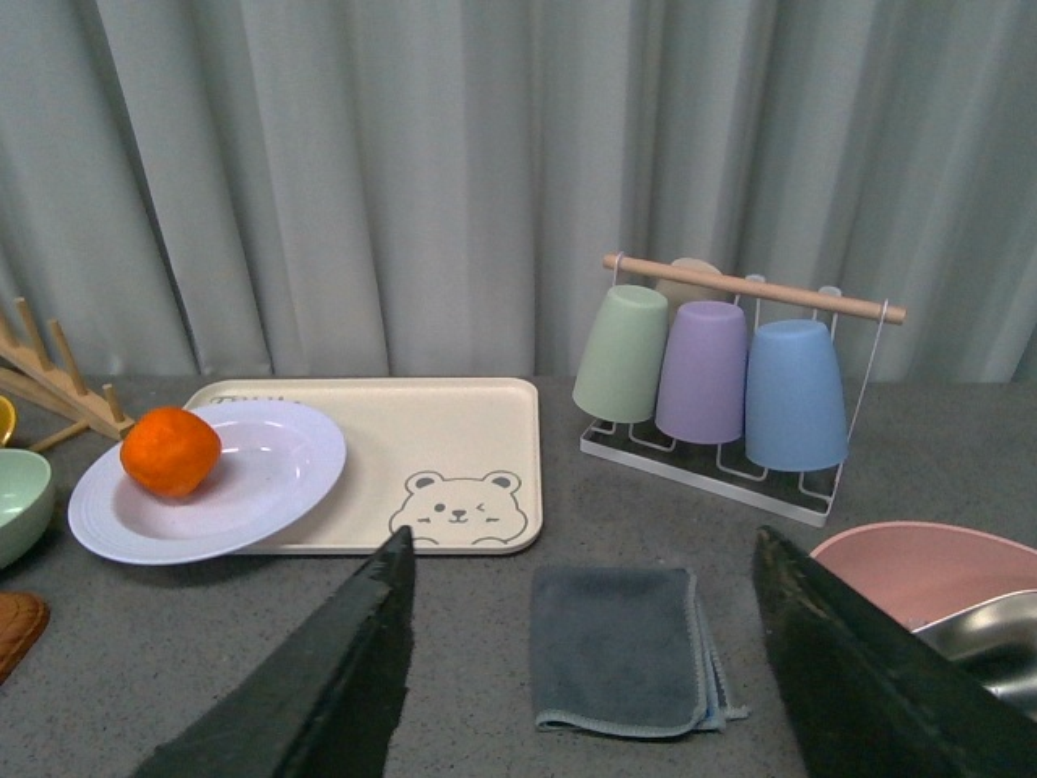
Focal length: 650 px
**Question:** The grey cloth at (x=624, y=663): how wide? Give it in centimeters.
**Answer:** 12.1

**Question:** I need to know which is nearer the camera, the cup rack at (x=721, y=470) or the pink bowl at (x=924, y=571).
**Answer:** pink bowl

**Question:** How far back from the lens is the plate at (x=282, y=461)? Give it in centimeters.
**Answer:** 63.0

